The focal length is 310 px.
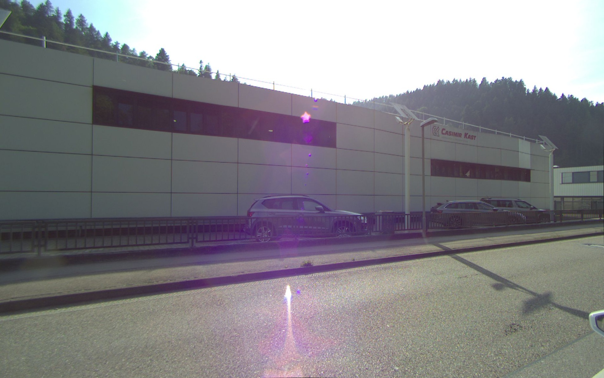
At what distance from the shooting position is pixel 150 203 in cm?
1371

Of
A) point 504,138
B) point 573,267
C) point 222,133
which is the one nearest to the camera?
point 573,267

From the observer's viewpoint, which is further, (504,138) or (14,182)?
(504,138)

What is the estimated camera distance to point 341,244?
8.16 metres

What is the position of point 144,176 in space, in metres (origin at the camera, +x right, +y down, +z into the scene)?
(-7.01, -0.61, 13.56)

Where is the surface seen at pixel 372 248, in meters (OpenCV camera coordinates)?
(1.66, 1.33, 7.53)

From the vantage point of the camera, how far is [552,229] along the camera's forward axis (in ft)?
42.0

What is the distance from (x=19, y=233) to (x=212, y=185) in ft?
24.0

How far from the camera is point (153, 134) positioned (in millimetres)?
13727

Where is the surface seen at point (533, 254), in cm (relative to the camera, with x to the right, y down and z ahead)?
(566, 150, 764)

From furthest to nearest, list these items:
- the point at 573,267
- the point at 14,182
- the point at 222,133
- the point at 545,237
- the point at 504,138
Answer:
the point at 504,138 > the point at 222,133 > the point at 14,182 > the point at 545,237 > the point at 573,267

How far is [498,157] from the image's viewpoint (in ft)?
90.4

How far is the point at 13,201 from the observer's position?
11.4 metres

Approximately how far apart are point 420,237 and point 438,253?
2.26 m

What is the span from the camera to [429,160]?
23.6m

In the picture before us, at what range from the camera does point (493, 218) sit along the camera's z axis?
13007 mm

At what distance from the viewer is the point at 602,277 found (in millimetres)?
5661

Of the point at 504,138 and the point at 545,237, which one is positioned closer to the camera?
the point at 545,237

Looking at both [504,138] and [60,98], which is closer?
[60,98]

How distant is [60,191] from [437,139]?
2324cm

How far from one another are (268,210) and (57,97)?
947 cm

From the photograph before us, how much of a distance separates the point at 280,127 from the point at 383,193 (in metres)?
8.17

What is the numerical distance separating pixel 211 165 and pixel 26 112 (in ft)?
22.8
